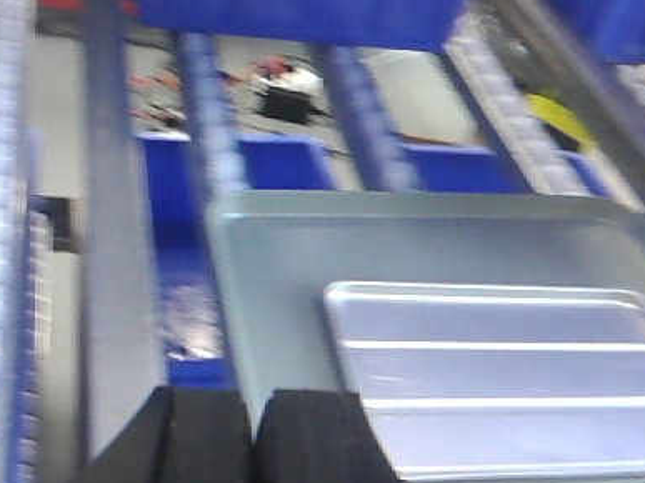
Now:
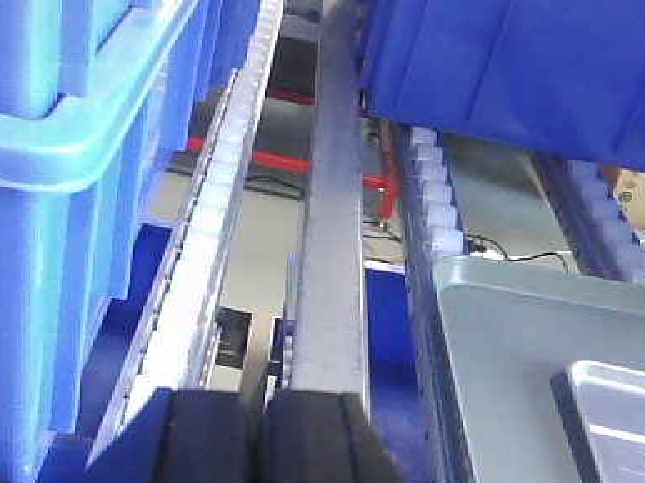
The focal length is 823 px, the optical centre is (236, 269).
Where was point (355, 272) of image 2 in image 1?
[141, 223]
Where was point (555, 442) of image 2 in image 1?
[321, 360]
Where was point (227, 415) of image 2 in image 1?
on the gripper
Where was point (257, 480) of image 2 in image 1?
on the gripper
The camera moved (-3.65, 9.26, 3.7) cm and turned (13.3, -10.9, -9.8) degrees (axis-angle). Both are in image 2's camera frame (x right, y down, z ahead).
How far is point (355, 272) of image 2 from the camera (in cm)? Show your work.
Same point in image 1: (141, 223)
Lens distortion: small
Corrected for the turn = (141, 223) rotated by (-13.3, 10.9, 9.8) degrees = (291, 413)
Shift in y = 413 - 272 = 141 px
Pixels from centre = 413 - 269 = 144 px
Depth = (focal length * move down - pixels from centre * move ahead) / shift = (823 * 9.26 - 144 * 3.7) / 141 = (7620.98 - 532.8) / 141 = 7088.18 / 141 = 50.3 cm
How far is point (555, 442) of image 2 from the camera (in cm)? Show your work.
Same point in image 1: (321, 360)
Lens distortion: small
Corrected for the turn = (321, 360) rotated by (-13.3, 10.9, 9.8) degrees = (458, 599)
Shift in y = 599 - 442 = 157 px
Pixels from centre = 599 - 269 = 330 px
Depth = (focal length * move down - pixels from centre * move ahead) / shift = (823 * 9.26 - 330 * 3.7) / 157 = (7620.98 - 1221) / 157 = 6399.98 / 157 = 40.8 cm
